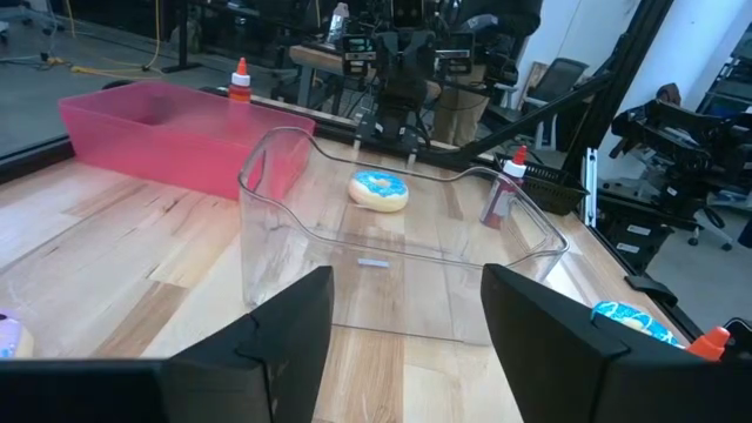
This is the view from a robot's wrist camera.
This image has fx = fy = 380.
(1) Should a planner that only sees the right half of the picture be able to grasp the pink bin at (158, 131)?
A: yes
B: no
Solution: B
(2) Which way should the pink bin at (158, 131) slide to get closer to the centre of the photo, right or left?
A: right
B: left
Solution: A
